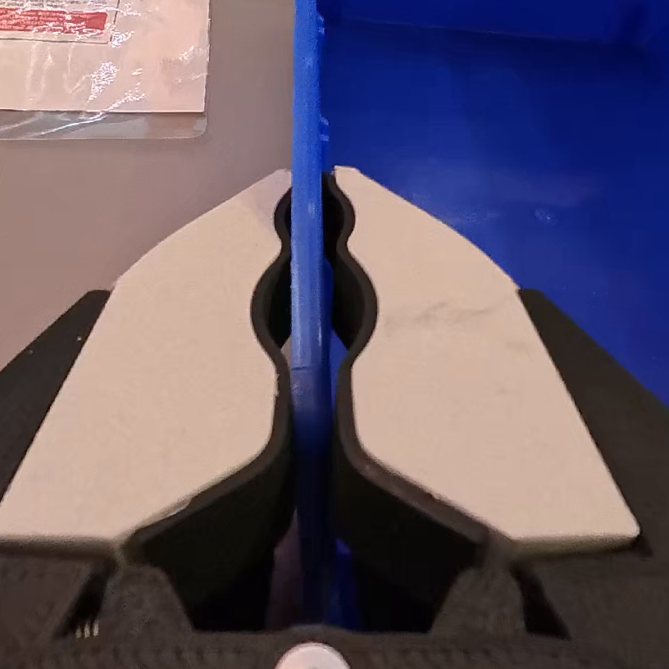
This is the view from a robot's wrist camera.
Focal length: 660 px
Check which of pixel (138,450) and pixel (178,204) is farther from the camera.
pixel (178,204)
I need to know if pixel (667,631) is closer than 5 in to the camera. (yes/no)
yes
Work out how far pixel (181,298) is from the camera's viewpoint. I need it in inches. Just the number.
3.6
